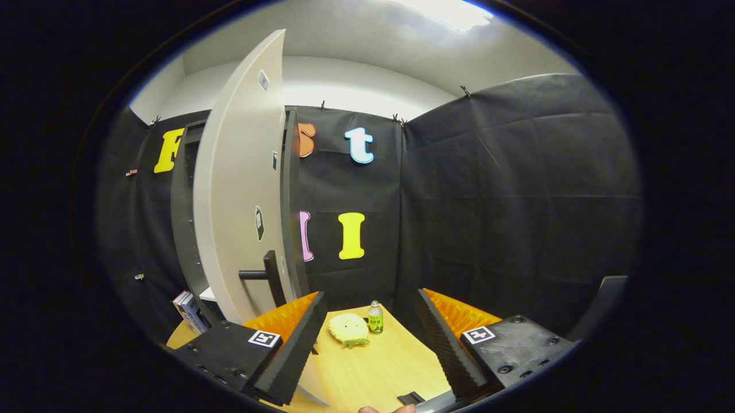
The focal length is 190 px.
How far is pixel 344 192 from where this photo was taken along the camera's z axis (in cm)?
100.2

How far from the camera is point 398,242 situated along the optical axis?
3.642 feet

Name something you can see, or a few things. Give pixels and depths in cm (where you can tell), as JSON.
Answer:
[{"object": "wooden table", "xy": [372, 372]}, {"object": "shoe cabinet", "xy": [189, 229]}, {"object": "yellow slipper", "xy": [347, 330]}, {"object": "small bottle", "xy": [376, 317], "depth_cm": 63.8}]

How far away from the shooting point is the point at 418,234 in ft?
3.28

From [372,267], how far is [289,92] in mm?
1403

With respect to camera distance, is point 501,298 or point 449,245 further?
point 449,245

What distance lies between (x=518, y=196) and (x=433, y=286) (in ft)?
2.17

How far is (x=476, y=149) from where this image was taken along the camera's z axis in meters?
0.65

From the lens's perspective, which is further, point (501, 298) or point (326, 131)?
point (326, 131)

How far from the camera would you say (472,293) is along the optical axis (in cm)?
68.1

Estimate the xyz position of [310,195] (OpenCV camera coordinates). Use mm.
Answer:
(-317, -108, 938)

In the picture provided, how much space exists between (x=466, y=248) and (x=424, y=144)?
0.64 meters

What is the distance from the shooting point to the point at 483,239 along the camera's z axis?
2.154 feet

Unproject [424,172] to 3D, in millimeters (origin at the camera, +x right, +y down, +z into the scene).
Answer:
(276, -251, 942)

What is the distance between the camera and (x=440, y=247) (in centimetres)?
86.3

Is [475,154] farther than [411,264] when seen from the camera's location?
No

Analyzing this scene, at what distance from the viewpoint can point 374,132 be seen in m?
1.05

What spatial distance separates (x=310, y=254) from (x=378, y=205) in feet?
1.61
